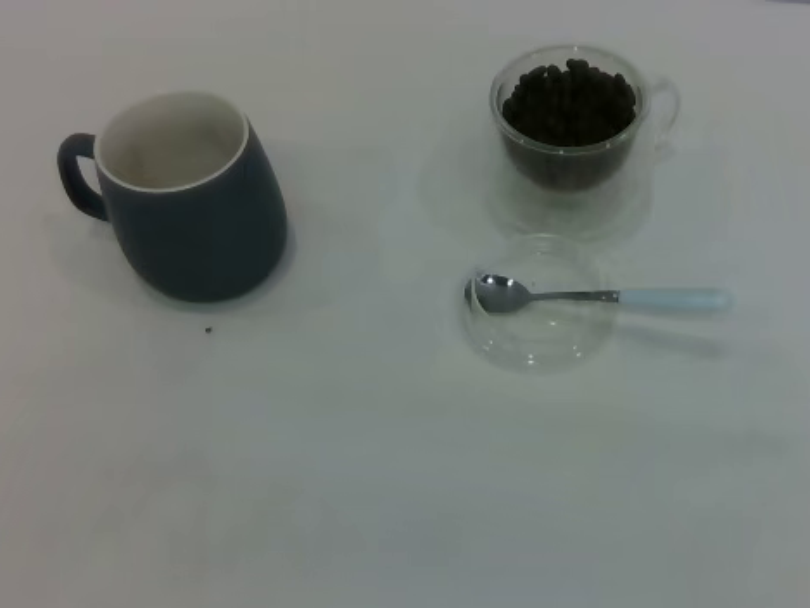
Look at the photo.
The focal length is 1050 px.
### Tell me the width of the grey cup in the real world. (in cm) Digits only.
9.2

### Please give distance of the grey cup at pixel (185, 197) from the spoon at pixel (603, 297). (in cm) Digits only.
23.1

